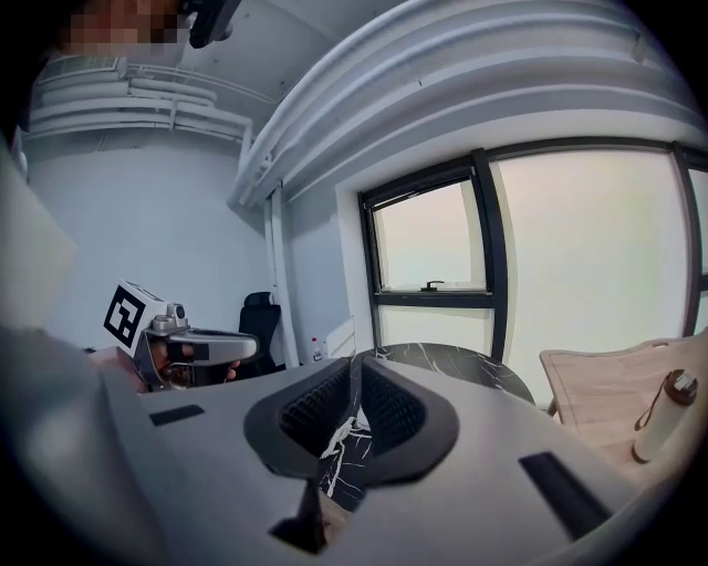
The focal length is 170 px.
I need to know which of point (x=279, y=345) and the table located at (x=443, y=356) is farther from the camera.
Point (x=279, y=345) is further away.
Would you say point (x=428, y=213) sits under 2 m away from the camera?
yes
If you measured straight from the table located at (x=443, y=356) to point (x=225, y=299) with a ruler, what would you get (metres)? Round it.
Around 1.8 m.
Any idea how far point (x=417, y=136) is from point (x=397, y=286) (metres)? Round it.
Just about 1.0 m.
